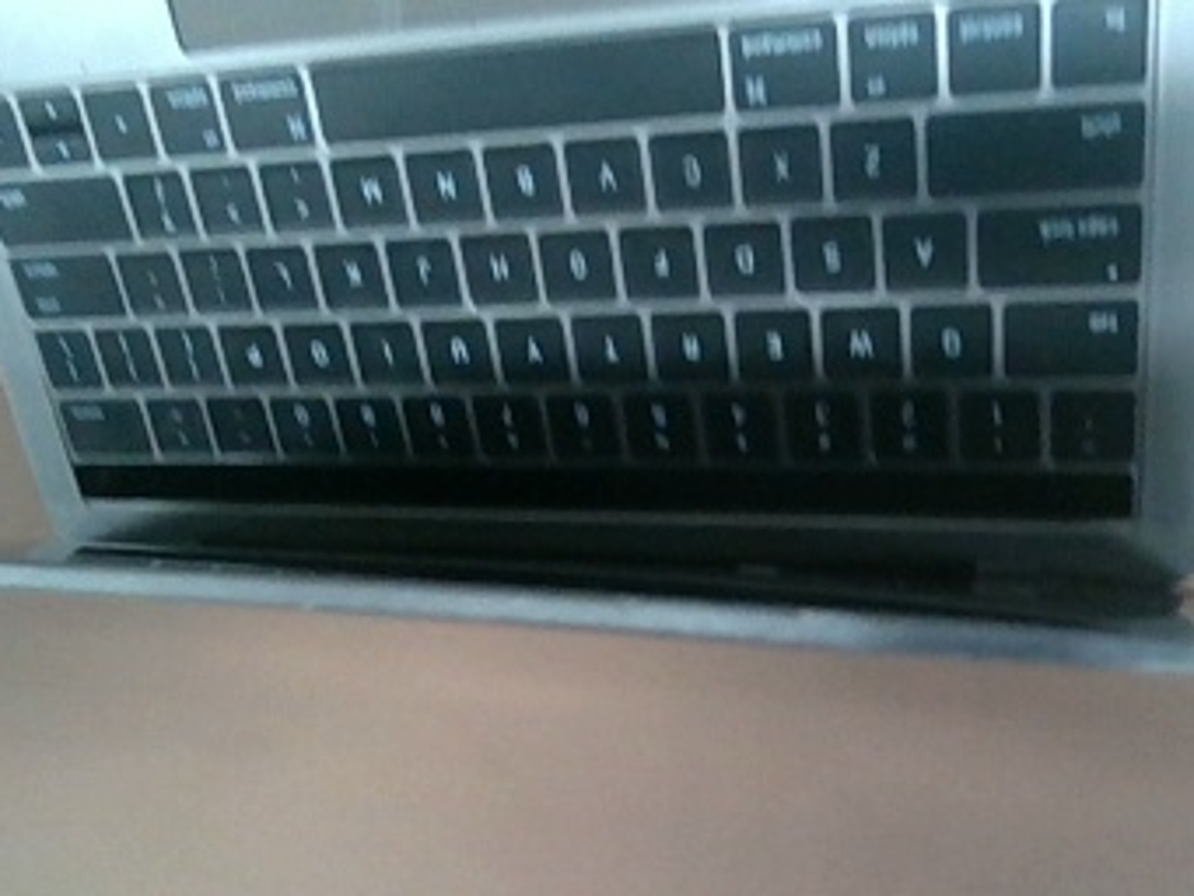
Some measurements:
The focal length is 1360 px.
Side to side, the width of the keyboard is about 0.103 m.
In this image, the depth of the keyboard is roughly 0.281 m.
